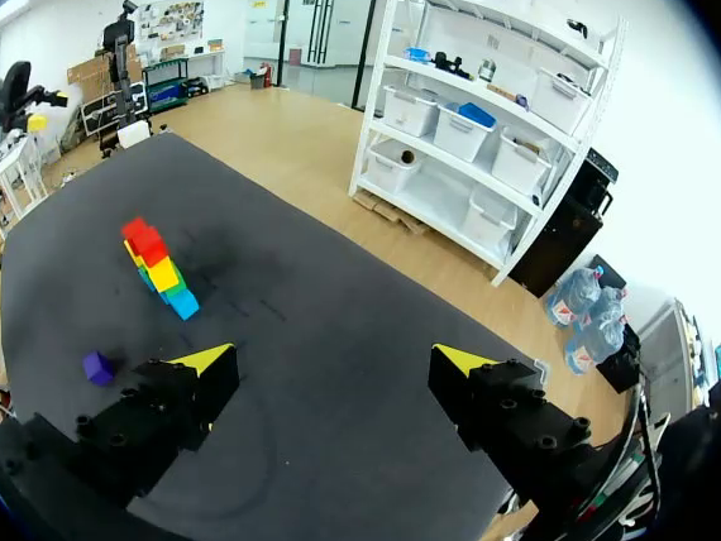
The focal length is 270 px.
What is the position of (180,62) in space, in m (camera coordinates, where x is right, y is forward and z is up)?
(-2.299, 2.049, 2.682)

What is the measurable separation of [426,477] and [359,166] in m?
1.608

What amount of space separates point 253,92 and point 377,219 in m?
2.929

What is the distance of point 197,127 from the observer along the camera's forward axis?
80.46 inches

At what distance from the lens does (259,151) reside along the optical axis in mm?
1892

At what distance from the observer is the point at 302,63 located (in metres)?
2.751

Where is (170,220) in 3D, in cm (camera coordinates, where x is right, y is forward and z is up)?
(-35.0, 39.7, 8.8)

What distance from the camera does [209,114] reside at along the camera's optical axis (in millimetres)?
2263

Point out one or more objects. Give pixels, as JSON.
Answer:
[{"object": "purple cube", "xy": [96, 367]}]

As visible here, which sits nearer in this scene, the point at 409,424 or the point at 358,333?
the point at 409,424

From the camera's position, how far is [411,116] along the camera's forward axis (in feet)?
3.945

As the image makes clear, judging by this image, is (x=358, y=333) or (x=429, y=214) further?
(x=429, y=214)

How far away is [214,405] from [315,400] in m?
0.222

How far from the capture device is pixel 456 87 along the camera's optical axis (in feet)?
4.152

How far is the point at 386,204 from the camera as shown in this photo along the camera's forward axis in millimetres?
1656

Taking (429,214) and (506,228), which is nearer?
(506,228)

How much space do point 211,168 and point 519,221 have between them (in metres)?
1.587

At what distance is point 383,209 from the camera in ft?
5.311
